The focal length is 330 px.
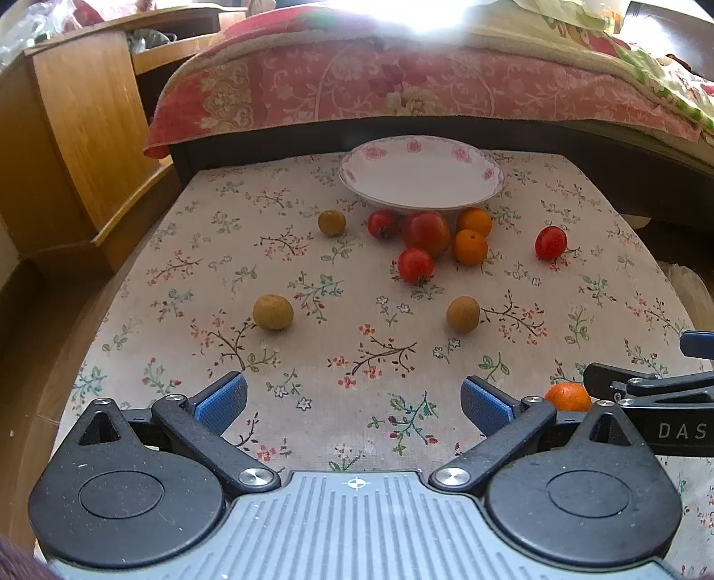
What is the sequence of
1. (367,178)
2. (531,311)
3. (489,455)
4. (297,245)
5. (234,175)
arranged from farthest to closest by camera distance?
(234,175) → (367,178) → (297,245) → (531,311) → (489,455)

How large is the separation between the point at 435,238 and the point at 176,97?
424 mm

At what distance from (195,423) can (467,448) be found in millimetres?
159

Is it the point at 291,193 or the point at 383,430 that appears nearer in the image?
the point at 383,430

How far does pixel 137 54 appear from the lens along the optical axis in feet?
1.925

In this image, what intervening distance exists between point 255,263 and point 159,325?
104mm

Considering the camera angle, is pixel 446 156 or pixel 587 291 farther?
pixel 446 156

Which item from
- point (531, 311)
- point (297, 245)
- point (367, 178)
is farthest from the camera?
point (367, 178)

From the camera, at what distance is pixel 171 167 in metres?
0.866

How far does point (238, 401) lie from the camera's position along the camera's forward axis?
0.126 meters

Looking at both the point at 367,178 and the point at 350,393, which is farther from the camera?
the point at 367,178

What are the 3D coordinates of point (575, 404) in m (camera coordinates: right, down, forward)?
(0.131, 0.062, 0.161)

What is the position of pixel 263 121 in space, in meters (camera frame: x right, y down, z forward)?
(-0.128, -0.250, 0.404)

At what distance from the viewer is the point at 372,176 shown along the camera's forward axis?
1.221 ft

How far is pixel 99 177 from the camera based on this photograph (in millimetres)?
585

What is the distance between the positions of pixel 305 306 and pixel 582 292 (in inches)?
9.59

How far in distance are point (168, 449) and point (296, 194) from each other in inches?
13.34

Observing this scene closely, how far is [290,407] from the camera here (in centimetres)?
20.3

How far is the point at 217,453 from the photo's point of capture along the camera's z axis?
0.067 meters

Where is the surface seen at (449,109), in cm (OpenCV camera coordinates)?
(13.0, -26.6, 39.4)

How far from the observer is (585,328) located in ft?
0.742

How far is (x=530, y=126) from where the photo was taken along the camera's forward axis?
1.306 ft

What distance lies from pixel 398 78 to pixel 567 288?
0.340 meters
